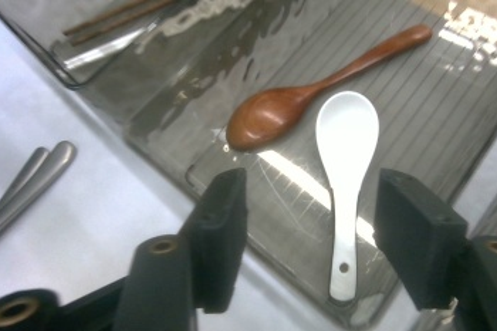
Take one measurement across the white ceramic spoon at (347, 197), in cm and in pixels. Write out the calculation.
True size ~ 13.6 cm
Edge pixels: (347, 91), (347, 300)
Apparent size = 300 - 91 = 209 px
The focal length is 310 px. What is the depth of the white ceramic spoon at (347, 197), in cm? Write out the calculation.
Distance = focal length * true size / apparent size = 310 * 13.6 / 209 = 20.2 cm
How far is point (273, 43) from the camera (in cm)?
26.2
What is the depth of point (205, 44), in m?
0.260
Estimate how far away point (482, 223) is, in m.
0.197
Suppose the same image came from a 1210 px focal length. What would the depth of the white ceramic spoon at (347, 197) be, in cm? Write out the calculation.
Distance = focal length * true size / apparent size = 1210 * 13.6 / 209 = 78.7 cm
